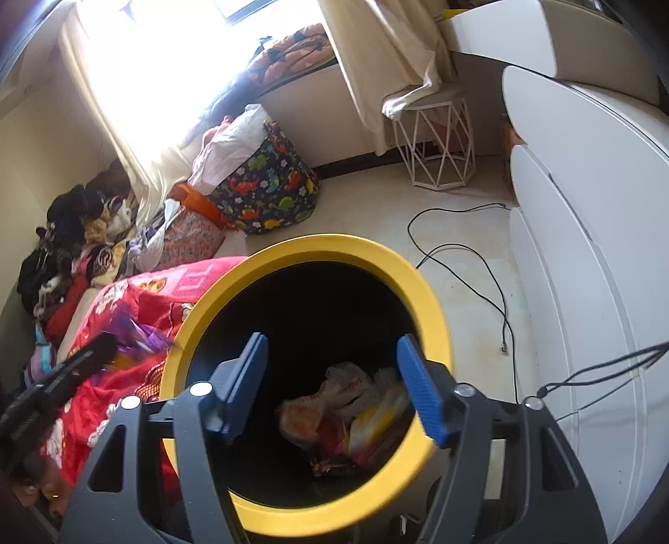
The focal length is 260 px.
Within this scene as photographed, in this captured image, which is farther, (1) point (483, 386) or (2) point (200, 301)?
(1) point (483, 386)

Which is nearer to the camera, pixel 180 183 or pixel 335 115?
pixel 335 115

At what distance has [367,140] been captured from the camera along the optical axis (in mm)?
1236

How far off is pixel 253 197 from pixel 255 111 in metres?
0.44

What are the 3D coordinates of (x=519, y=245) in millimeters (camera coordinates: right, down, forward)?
(527, -82, 585)

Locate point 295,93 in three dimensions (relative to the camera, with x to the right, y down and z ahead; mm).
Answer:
(-197, -938, 1082)

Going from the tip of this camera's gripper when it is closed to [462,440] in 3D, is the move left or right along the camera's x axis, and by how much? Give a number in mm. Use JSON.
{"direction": "right", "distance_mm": 34}

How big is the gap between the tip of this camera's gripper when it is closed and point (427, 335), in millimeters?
65

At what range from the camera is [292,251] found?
0.27m

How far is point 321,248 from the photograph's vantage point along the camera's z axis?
251mm

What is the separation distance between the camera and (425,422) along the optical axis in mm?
75

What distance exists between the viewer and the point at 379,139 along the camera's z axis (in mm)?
1076

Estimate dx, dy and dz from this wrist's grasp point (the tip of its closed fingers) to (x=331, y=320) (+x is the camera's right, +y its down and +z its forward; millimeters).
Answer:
(-3, 21, 188)

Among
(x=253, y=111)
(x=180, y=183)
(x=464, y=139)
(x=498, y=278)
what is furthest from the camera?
(x=180, y=183)

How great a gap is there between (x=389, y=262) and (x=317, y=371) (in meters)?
0.26

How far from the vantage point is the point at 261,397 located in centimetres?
30.5

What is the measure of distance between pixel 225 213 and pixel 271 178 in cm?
34.9

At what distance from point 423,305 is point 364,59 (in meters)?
1.10

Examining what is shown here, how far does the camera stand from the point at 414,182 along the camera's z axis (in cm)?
111.2

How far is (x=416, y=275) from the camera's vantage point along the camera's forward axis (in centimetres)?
18.3

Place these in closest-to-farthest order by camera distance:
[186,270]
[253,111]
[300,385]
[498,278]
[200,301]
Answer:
[200,301], [300,385], [186,270], [498,278], [253,111]

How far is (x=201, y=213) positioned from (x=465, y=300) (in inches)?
62.06

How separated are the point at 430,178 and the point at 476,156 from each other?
36.4 cm

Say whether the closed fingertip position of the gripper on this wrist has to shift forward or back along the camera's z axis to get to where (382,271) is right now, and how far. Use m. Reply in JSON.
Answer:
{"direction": "forward", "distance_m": 0.078}

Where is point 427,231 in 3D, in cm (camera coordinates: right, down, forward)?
(35.7, -16.4, 92.0)

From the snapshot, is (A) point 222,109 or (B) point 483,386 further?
(A) point 222,109

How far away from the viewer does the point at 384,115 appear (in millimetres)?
962
